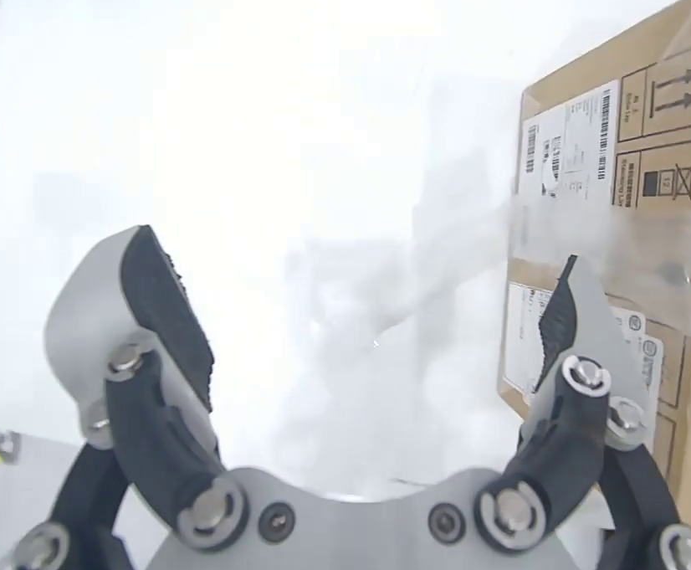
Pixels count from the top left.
- estimated depth of the point at (545,197): 24.8 centimetres
- how much farther the point at (86,68) is than the point at (623,115): 6.9 centimetres
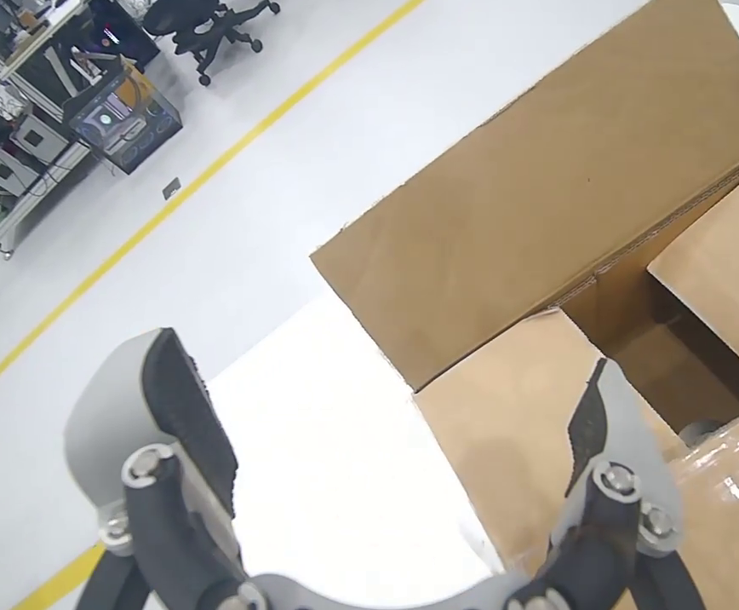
- estimated depth of the point at (271,117): 213.5 centimetres
- how much farther the point at (99,136) is than the point at (134,406): 234.6 centimetres
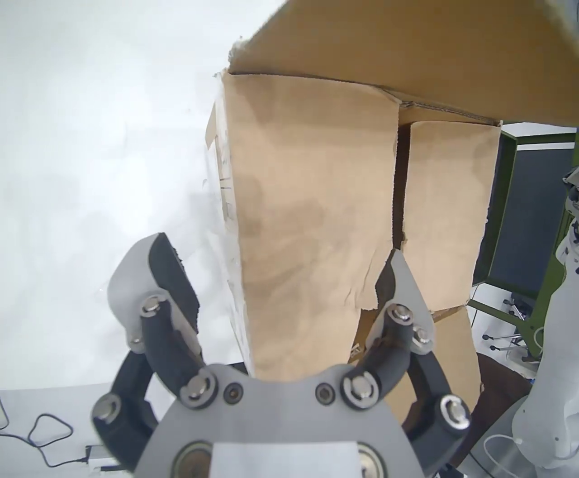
- estimated depth of the point at (60,117): 19.7 centimetres
- how much farther the point at (52,205) is than the point at (157,314): 13.3 centimetres
